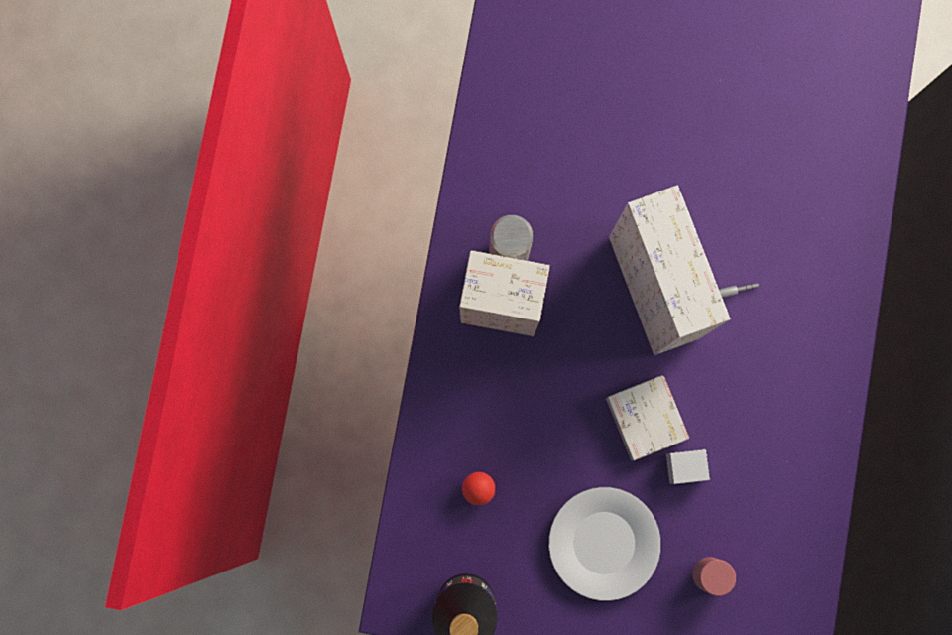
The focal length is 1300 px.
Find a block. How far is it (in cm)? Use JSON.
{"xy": [687, 466], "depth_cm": 168.1}
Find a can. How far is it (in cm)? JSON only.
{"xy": [511, 238], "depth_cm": 162.0}
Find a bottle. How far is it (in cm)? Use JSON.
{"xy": [465, 607], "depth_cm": 146.7}
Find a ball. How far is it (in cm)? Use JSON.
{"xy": [478, 488], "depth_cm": 167.3}
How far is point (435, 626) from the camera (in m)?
1.504
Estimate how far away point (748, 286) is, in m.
1.739
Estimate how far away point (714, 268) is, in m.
1.752
